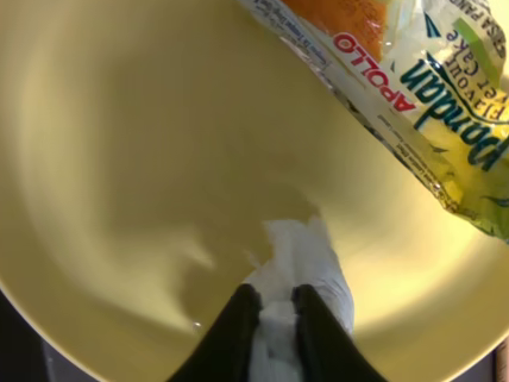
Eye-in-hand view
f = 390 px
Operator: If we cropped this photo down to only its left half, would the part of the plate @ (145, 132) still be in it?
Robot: yes
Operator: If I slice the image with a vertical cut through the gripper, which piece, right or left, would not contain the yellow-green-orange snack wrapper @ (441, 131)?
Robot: left
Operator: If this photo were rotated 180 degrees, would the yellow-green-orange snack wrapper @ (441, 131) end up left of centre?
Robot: yes
